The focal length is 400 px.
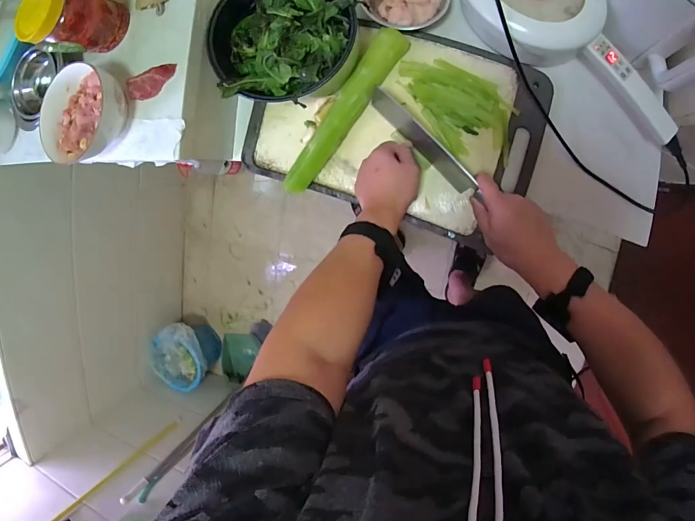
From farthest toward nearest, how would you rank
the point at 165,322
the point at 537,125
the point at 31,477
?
1. the point at 165,322
2. the point at 31,477
3. the point at 537,125

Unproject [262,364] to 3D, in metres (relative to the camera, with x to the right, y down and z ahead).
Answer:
(-0.071, 0.088, 0.324)

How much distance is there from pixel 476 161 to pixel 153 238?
1.18 meters

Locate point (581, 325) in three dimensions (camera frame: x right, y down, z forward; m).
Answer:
(0.251, 0.058, 0.369)

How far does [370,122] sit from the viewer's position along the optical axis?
0.57m

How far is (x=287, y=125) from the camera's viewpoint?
1.931ft

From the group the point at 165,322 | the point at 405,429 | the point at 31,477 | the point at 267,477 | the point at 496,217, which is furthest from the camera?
the point at 165,322

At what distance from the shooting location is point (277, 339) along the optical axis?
338mm

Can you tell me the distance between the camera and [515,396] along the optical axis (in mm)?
303

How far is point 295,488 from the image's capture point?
0.22m

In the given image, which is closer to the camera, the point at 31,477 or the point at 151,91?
the point at 151,91

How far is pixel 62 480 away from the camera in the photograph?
2.934ft

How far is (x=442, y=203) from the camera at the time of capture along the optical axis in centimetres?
55.7

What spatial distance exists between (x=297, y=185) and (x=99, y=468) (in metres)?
1.23

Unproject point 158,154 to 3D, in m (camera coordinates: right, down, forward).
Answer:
(-0.251, -0.154, 0.494)

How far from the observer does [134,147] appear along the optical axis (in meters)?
0.50

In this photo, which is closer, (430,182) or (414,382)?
(414,382)

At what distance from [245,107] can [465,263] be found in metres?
0.85

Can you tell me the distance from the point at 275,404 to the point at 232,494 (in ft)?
0.28

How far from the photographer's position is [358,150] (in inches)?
22.50

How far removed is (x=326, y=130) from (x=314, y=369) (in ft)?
1.16

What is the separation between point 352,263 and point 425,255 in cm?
91.9
